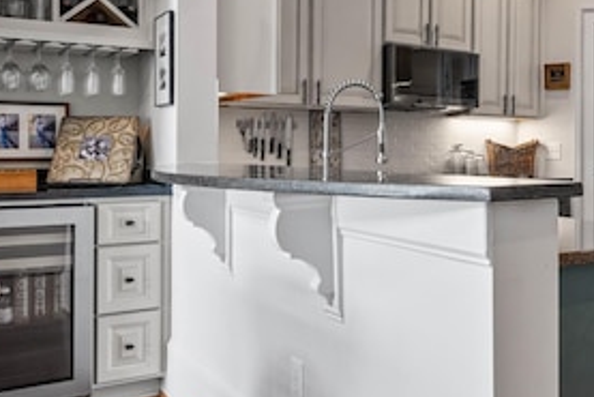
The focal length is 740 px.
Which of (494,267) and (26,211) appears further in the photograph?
(26,211)

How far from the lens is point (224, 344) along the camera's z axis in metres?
2.80

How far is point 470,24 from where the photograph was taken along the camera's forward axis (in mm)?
5082

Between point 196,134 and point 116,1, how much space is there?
80 cm

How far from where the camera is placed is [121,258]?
331cm

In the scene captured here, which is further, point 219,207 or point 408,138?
point 408,138

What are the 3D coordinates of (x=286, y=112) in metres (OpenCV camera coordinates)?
(-0.06, -0.54, 4.71)

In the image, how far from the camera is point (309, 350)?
84.0 inches

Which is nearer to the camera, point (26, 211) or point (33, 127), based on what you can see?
point (26, 211)

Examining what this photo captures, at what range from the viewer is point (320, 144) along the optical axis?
4.78 meters

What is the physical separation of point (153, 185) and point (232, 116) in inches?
50.3

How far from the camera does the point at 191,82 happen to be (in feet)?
10.8

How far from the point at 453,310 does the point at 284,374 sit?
0.93m

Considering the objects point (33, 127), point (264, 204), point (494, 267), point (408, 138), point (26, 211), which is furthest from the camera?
point (408, 138)

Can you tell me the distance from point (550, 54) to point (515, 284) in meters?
4.46

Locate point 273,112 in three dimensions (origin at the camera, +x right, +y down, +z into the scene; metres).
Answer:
(-0.13, -0.53, 4.67)

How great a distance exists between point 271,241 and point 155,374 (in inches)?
52.0

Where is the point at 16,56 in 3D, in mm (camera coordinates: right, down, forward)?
(-1238, -654, 3629)

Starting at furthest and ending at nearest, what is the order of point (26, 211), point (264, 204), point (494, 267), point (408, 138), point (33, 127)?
point (408, 138) → point (33, 127) → point (26, 211) → point (264, 204) → point (494, 267)

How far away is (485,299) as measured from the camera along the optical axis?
1372 mm

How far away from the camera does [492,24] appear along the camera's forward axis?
518cm

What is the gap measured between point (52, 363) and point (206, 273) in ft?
2.45

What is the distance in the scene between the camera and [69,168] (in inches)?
140
